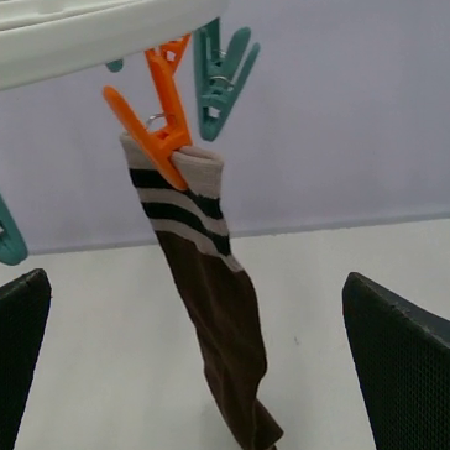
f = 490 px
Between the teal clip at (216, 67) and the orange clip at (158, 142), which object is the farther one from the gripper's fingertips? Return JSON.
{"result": "teal clip"}
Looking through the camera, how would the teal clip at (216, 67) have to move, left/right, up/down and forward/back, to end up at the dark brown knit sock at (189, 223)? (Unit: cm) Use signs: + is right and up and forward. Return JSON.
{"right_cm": -1.3, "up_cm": -7.6, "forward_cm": -0.6}
